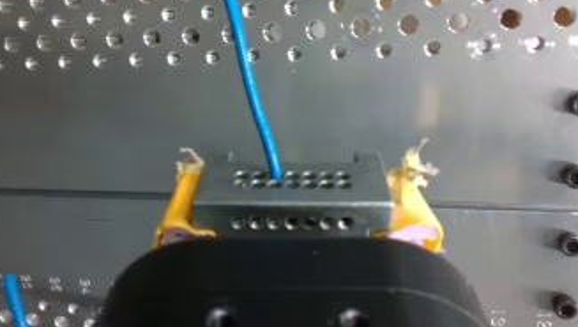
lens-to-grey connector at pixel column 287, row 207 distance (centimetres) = 11
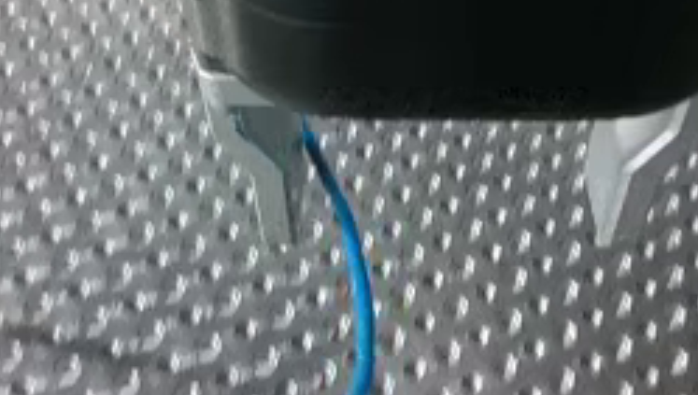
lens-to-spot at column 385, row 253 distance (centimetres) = 33
